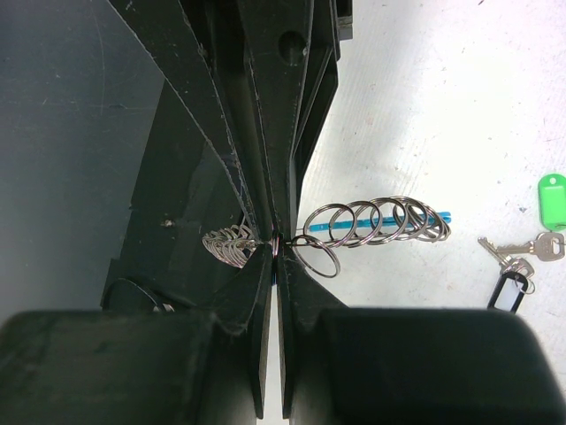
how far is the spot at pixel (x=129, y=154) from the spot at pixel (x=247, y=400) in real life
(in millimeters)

390 millimeters

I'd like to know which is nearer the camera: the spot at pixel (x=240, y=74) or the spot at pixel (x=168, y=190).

The spot at pixel (x=240, y=74)

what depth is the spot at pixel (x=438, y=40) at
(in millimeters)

314 millimeters

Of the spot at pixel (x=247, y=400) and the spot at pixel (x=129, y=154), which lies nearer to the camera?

The spot at pixel (x=247, y=400)

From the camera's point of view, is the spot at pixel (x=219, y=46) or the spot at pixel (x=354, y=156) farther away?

The spot at pixel (x=354, y=156)

